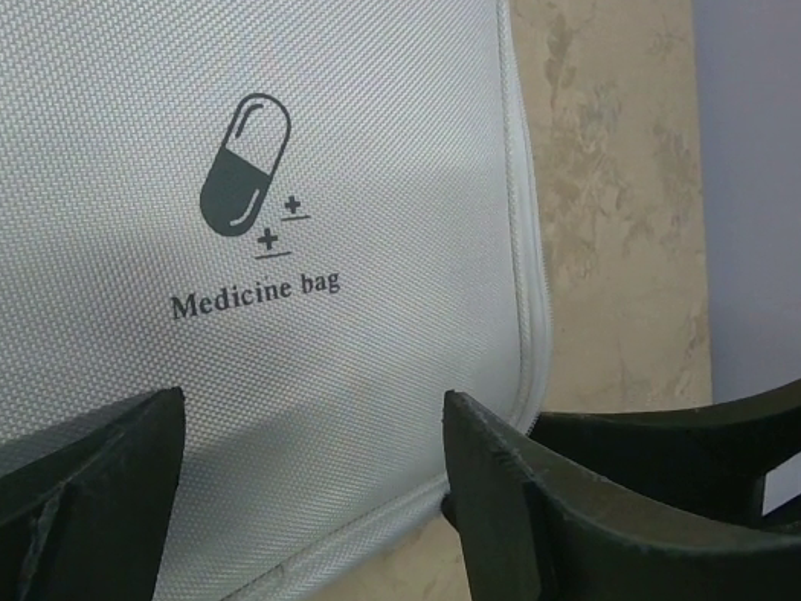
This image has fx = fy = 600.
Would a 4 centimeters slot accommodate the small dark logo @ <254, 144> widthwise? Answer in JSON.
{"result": true}

